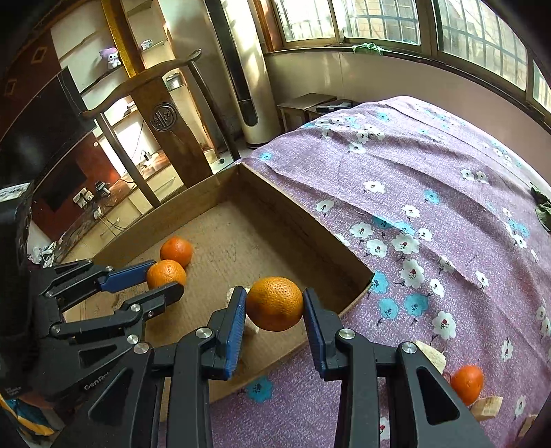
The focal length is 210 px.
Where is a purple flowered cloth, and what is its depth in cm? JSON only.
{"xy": [425, 196], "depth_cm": 20.3}
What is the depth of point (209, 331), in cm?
7.7
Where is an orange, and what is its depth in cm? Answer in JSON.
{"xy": [274, 299], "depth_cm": 10.3}
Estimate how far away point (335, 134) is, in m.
0.294
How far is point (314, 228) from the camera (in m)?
0.175
